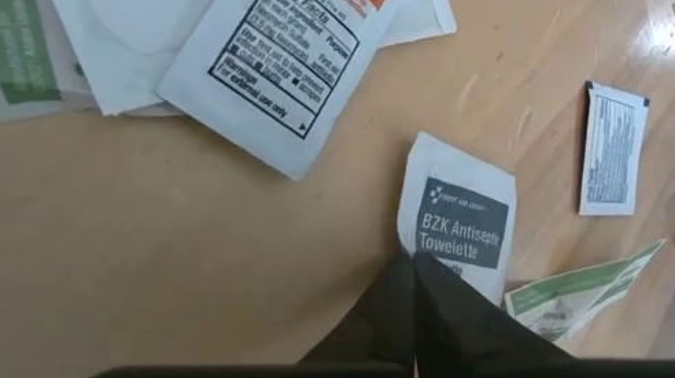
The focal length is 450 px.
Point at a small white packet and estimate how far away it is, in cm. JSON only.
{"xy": [618, 108], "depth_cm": 17.5}
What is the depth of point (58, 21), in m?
0.066
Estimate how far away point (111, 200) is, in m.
0.075
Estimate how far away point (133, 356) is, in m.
0.078
